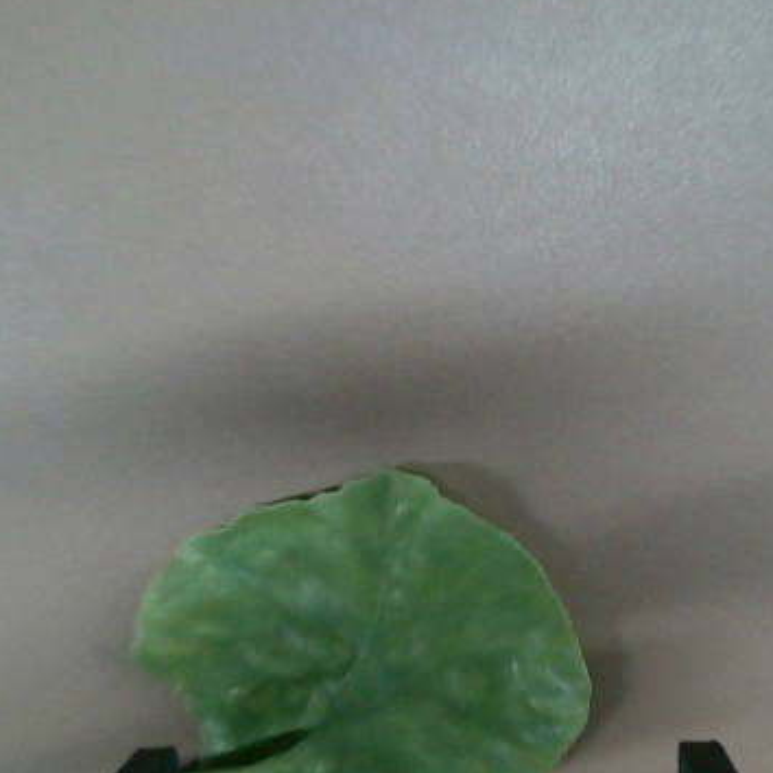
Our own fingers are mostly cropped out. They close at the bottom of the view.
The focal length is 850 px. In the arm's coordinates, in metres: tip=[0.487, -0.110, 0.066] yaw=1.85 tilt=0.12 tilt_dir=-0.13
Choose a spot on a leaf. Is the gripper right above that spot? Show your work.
Leaf: pixel (367, 625)
Spot straight below the gripper: (456, 617)
Error right in the picture ~ -0.025 m
Error up in the picture ~ -0.004 m
Picture right, in the arm's axes = (cos(yaw), sin(yaw)) = (cos(1.85), sin(1.85)) = (-0.276, 0.961)
Picture up, in the arm's axes = (-sin(yaw), cos(yaw)) = (-0.961, -0.276)
Move = error right * picture right + error up * picture up = -0.025 * (-0.276, 0.961) + (-0.004) * (-0.961, -0.276) = (0.011, -0.023) m
Target = tip + move = (0.487, -0.110) + (0.011, -0.023) = (0.498, -0.133) m
Length of the move = sqrt(0.011**2 + (-0.023)**2) = 0.025 m
Lined up (within 0.02 m)? 0.025 >= 0.02, so no
